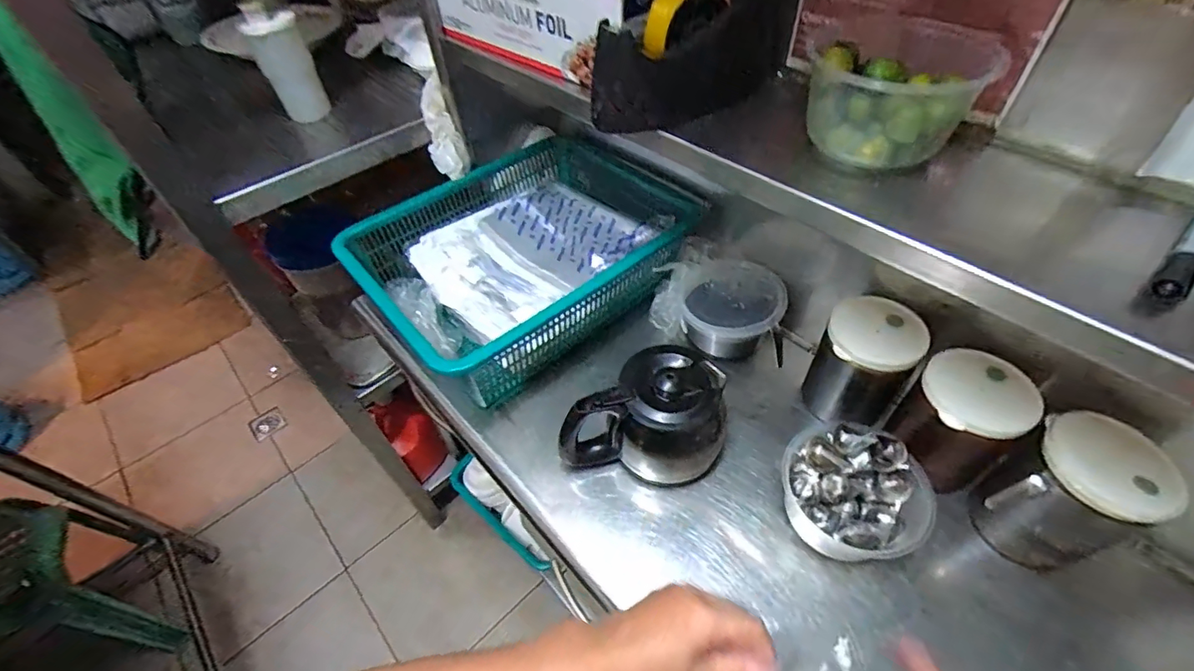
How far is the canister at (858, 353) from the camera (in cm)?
60.3
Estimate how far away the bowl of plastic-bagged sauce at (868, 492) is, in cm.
53.1
